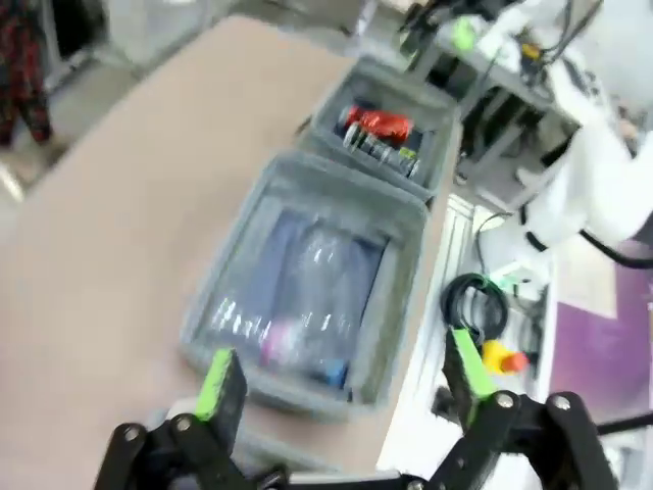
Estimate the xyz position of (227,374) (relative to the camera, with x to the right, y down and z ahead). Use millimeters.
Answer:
(-36, 44, 123)

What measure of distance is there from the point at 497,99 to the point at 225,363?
225.4 centimetres

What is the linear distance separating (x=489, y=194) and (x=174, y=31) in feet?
6.798

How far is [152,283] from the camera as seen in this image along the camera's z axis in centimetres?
42.4

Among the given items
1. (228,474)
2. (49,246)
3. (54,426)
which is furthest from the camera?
(49,246)

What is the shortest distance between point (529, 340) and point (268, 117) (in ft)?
2.386

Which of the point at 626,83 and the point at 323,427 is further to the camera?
the point at 626,83

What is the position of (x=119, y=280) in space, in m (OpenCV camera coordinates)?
(-0.260, 0.037, 0.410)

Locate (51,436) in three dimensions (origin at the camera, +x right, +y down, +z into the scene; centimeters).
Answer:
(-31.5, 21.1, 29.5)

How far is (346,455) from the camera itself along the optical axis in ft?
1.340

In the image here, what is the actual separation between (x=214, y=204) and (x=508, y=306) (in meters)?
0.631

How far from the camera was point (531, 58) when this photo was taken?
1.478 m

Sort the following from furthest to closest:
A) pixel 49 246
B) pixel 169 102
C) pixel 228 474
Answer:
pixel 169 102 > pixel 49 246 > pixel 228 474

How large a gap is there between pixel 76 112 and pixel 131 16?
0.557 meters

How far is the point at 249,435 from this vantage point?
320mm

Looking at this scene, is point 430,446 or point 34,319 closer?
point 34,319

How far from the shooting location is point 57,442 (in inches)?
11.62

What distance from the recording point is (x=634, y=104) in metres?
2.139

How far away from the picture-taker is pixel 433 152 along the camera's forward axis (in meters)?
0.676

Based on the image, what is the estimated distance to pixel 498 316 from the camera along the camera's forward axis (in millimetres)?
732

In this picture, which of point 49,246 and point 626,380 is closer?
point 49,246

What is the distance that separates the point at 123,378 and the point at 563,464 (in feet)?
1.392

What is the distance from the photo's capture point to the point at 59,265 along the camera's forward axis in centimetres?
38.6
